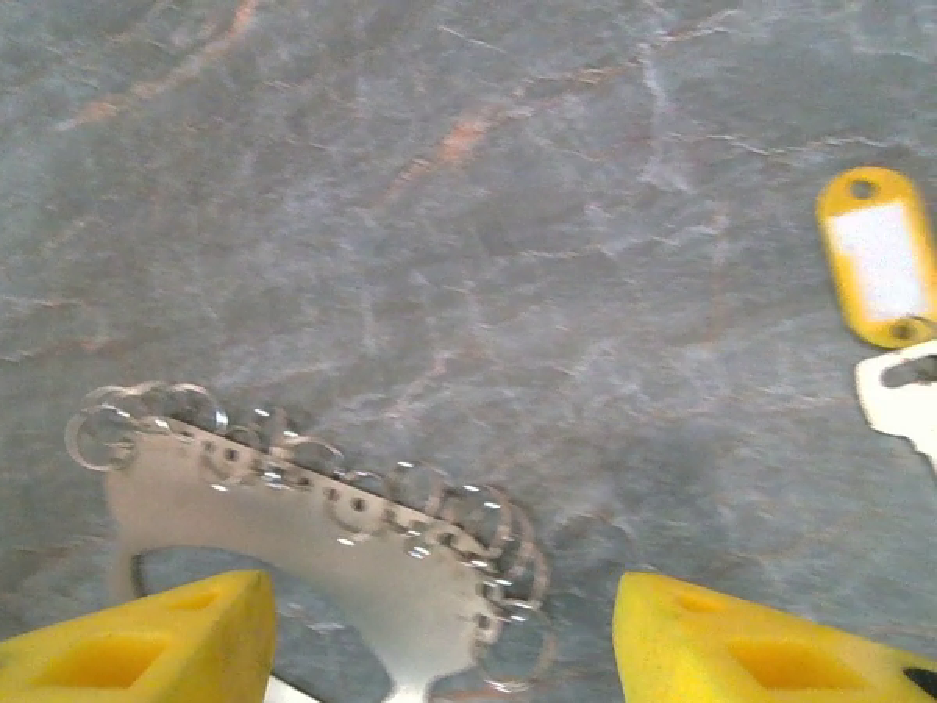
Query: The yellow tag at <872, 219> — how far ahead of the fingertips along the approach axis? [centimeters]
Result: That'd be 8.8 cm.
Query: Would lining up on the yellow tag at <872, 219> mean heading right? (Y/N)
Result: Y.
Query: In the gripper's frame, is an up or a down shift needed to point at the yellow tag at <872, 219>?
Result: It's up in the gripper's frame.
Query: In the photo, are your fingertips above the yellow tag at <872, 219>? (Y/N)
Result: N.
